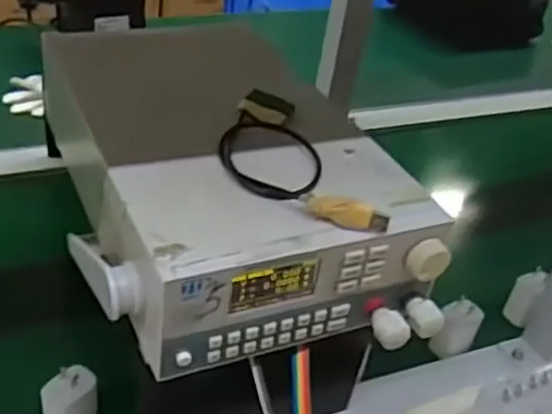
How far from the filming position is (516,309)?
2.337 ft

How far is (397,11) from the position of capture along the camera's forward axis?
1.421 meters

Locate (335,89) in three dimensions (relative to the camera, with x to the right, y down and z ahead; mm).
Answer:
(80, -157, 924)

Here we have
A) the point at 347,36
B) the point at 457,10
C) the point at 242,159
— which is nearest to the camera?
the point at 242,159

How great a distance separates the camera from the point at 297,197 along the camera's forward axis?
0.455m

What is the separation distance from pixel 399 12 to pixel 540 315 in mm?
923

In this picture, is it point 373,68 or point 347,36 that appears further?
point 373,68

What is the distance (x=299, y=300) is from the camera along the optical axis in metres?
0.457

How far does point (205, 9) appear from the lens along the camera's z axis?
238.4 centimetres

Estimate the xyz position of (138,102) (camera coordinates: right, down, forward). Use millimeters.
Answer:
(-136, -103, 678)

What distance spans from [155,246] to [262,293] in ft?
0.250

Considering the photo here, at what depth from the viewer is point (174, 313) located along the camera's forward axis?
1.357 ft

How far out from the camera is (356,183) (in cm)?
50.7

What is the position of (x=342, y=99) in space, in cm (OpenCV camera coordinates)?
(8.9, -14.4, 92.8)

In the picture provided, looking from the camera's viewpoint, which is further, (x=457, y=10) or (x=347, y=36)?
(x=457, y=10)

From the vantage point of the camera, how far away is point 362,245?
452 millimetres

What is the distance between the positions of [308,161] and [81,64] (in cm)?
27.9

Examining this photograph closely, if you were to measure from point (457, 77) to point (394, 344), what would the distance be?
1.035 m

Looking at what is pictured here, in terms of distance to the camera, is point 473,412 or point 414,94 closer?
point 473,412

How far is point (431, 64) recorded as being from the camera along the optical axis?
4.659 ft

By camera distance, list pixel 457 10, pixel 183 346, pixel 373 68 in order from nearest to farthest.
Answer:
pixel 183 346 → pixel 457 10 → pixel 373 68

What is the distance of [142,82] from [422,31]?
0.883 meters

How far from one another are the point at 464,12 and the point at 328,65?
554 mm
